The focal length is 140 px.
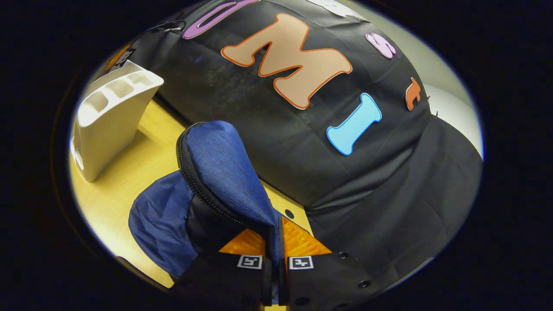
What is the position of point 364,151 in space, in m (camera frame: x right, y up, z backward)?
(0.399, 0.040, -0.539)

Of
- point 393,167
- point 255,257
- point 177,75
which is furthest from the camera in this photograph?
point 393,167

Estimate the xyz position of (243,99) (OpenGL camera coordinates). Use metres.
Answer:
(-0.109, 0.220, -0.399)

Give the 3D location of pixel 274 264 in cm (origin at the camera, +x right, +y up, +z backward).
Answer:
(-0.2, -7.7, -6.5)

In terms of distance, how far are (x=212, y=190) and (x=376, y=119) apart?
657 mm

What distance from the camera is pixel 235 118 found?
1.423 ft

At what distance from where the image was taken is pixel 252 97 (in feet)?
1.303

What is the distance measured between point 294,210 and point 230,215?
57.1 cm

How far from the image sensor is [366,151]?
54.1 cm

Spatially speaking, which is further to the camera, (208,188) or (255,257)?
(208,188)

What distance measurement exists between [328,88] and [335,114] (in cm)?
11.1

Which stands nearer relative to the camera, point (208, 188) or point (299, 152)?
point (208, 188)

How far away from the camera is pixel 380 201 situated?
1.981 feet

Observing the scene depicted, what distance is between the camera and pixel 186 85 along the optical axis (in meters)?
0.351

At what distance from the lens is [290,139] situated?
48.2cm

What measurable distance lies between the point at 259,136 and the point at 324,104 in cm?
26.2

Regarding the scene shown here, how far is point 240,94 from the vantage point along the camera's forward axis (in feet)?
1.277

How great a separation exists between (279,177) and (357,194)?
474 millimetres

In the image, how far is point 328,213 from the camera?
0.697 m

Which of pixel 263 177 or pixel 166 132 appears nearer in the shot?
pixel 166 132

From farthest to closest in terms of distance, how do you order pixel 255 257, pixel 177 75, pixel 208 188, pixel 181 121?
pixel 181 121, pixel 177 75, pixel 208 188, pixel 255 257

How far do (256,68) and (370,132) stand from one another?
0.533 meters

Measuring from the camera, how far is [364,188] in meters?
0.637
